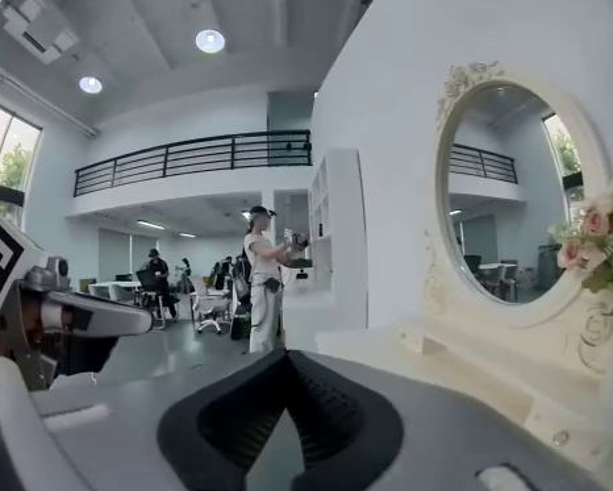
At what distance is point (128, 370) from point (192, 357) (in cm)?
70.3

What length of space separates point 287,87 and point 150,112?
10.426 ft

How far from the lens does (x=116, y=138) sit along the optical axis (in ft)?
10.506

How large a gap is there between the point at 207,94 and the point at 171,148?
1.485m

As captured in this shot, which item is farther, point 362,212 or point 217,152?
point 217,152

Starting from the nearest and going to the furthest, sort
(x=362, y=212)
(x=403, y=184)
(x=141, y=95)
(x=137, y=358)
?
(x=403, y=184) → (x=362, y=212) → (x=137, y=358) → (x=141, y=95)

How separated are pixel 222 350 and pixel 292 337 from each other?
4.184ft

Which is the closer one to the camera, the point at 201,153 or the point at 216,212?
the point at 201,153

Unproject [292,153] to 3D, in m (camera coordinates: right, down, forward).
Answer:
(-0.242, -1.755, 3.620)

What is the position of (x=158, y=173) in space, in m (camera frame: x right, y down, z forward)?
(-2.909, -1.491, 3.260)

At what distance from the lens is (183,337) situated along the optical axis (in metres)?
2.321

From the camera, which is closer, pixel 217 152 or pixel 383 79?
pixel 383 79

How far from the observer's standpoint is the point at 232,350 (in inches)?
79.38

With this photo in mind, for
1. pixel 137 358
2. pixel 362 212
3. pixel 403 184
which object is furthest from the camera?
pixel 137 358

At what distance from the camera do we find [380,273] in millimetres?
1160

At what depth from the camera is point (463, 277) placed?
52.8cm

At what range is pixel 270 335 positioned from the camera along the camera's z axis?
5.250 ft

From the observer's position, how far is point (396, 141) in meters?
0.900

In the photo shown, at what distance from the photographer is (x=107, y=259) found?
375.0 centimetres

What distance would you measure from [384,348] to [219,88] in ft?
17.123

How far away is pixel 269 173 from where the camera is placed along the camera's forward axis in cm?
344.5

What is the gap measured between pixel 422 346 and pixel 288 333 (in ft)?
3.042

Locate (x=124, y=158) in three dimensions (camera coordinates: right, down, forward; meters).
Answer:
(-3.913, -1.978, 3.172)
